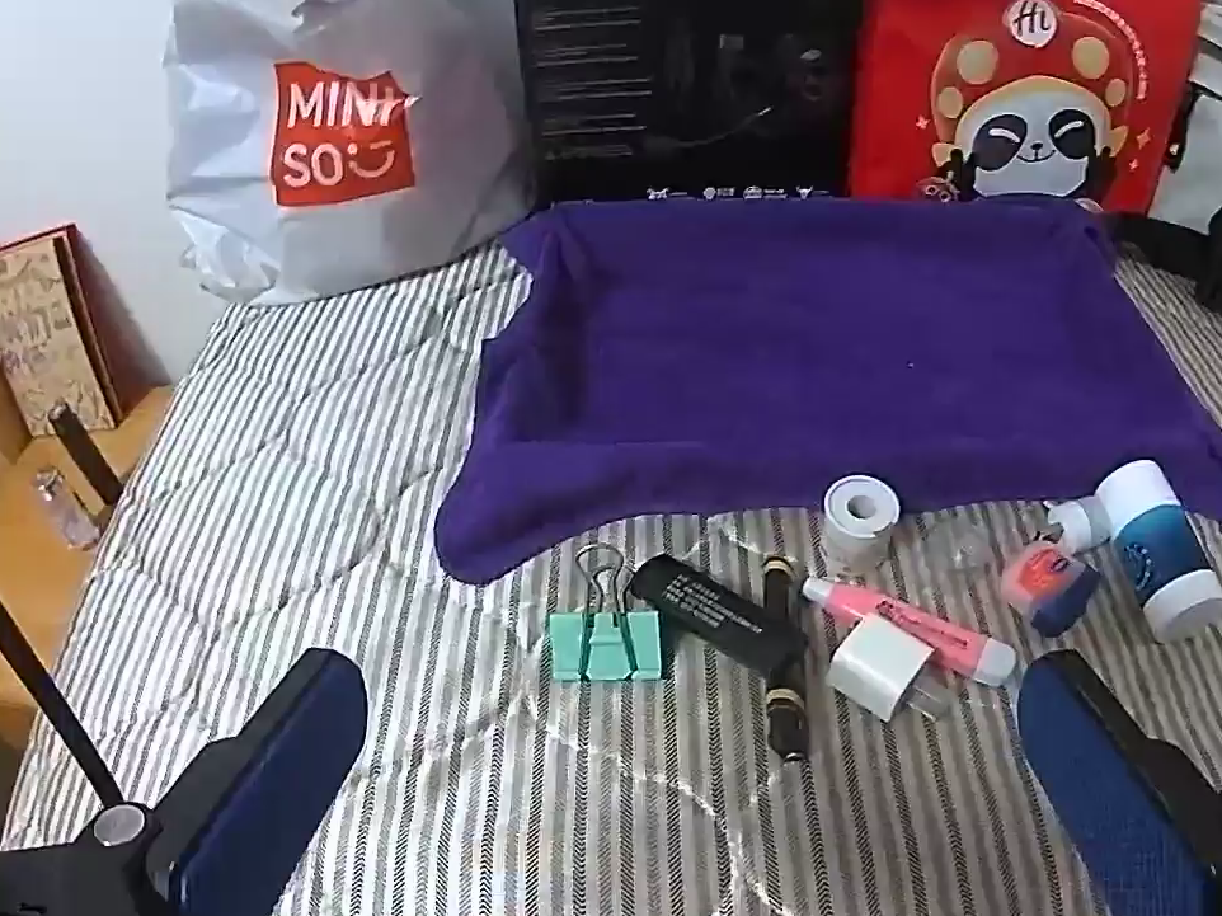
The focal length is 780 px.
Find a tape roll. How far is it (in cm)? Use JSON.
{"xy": [859, 511], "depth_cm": 31.2}
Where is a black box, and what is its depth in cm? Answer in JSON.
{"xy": [690, 12], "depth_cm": 41.5}
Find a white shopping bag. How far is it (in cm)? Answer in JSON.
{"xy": [343, 126], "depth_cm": 37.2}
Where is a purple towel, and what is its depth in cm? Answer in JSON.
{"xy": [696, 356], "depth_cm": 40.9}
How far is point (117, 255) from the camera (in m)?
0.598
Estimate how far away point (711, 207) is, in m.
0.459
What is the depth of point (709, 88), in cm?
45.0
